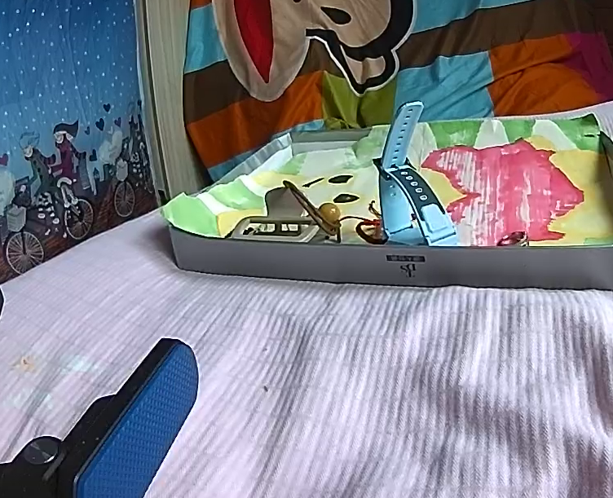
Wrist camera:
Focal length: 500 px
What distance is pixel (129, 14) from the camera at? 119.7 cm or so.
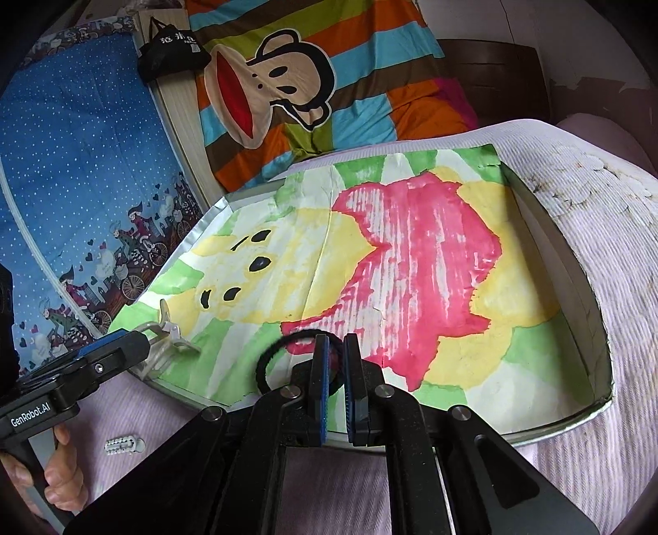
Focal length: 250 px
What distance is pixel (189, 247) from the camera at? 26.5 cm or so.
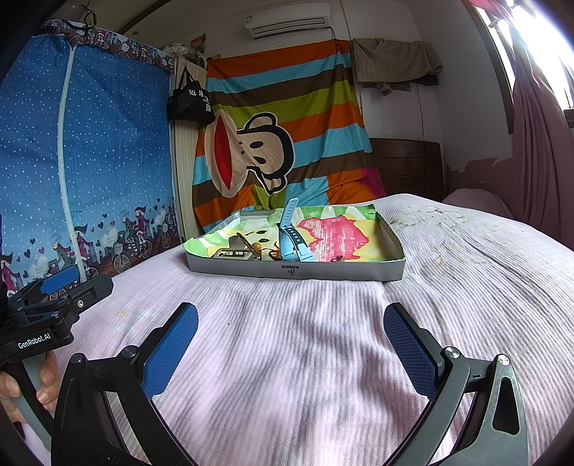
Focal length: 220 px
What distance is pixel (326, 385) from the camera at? 15.0 cm or so.
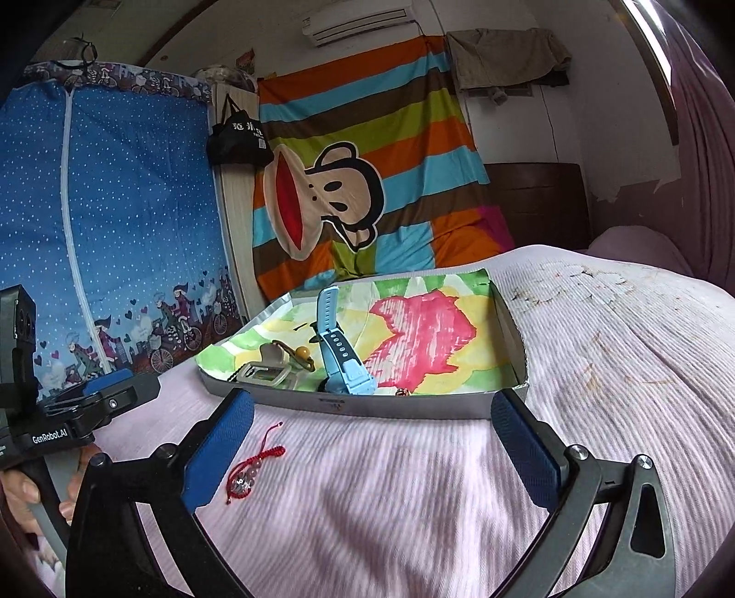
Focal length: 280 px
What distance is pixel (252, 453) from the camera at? 20.4 cm or so.
